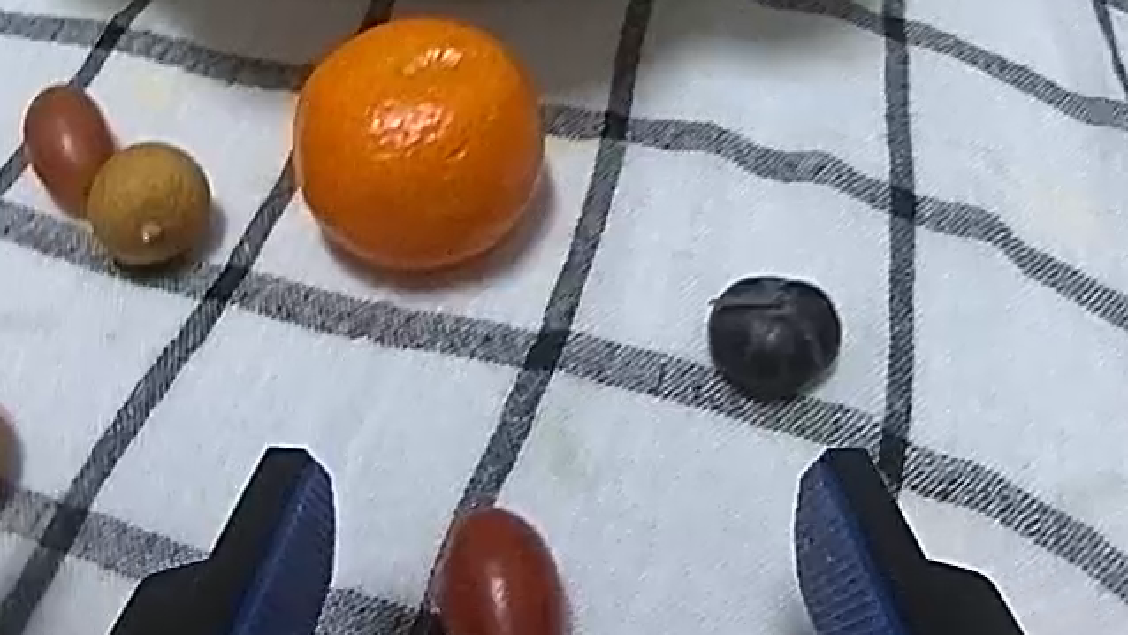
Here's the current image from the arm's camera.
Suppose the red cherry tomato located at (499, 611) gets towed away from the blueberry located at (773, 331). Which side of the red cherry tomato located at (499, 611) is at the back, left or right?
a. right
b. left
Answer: a.
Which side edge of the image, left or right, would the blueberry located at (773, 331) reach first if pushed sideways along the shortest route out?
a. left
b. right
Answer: b.
